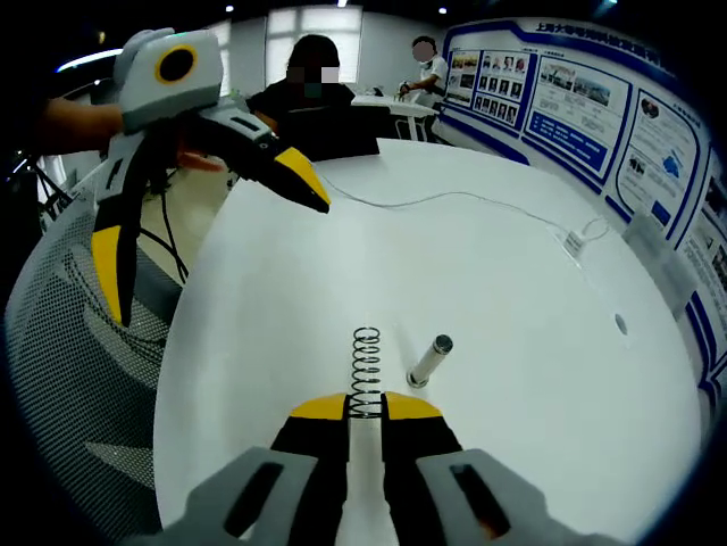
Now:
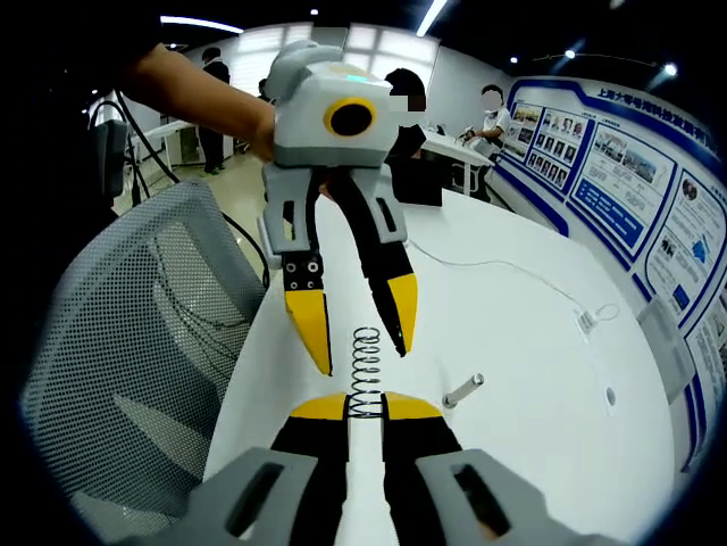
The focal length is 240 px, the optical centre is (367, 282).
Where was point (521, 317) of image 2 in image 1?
[494, 249]
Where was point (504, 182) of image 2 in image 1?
[454, 130]
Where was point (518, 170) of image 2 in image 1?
[465, 115]
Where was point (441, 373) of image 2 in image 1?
[402, 341]
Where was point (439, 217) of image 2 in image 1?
[378, 165]
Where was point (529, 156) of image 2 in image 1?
[475, 100]
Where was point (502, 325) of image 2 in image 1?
[471, 263]
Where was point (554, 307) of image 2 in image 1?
[531, 233]
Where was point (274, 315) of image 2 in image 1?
[189, 315]
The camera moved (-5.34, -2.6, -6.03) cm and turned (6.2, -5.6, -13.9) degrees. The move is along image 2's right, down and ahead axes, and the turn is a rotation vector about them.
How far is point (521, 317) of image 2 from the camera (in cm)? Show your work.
Match in image 1: (494, 249)
Lens distortion: too large to triangulate
Depth ≈ 33.3 cm
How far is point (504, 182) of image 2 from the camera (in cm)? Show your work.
Match in image 1: (454, 130)
Lens distortion: too large to triangulate
Depth ≈ 334.4 cm
